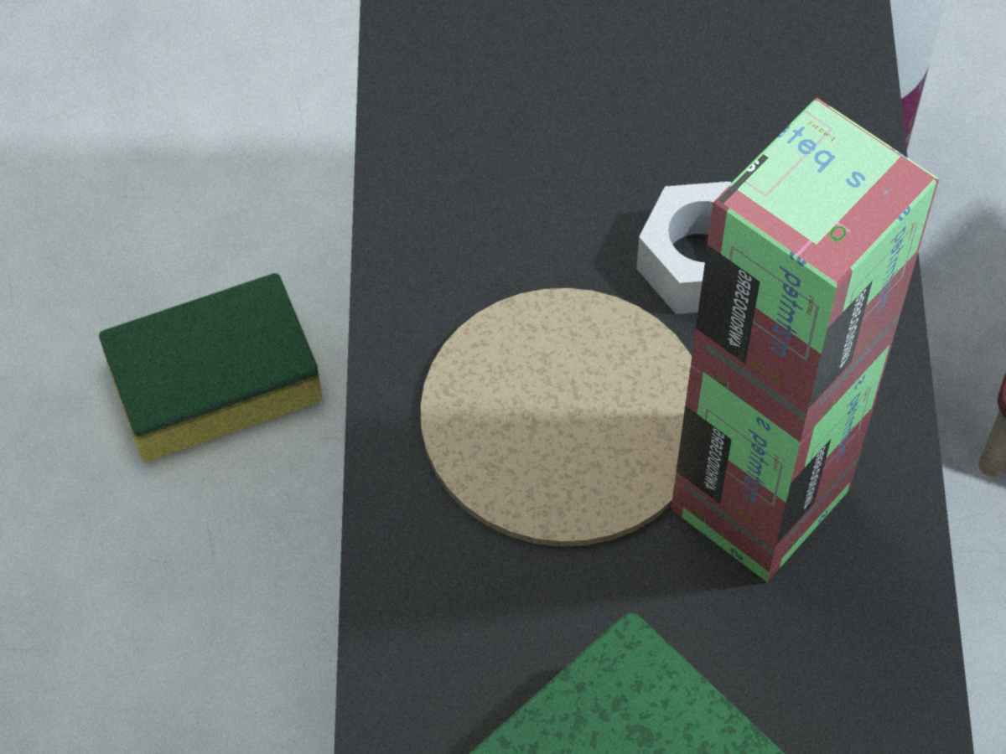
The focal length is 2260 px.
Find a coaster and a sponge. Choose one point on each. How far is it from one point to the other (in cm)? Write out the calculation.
Coaster: at (558, 416), depth: about 74.1 cm
Sponge: at (211, 366), depth: about 103.3 cm
Difference in the image plane: about 15.2 cm
Depth difference = 103.3 - 74.1 = 29.2 cm
Straight-line distance = sqrt(difference in the image plane^2 + depth difference^2) = sqrt(15.2^2 + 29.2^2) = 32.9 cm
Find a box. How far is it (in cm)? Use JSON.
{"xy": [795, 332], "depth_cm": 59.1}
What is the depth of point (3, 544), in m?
1.025
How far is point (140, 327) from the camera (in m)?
1.043
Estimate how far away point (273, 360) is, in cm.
103.5
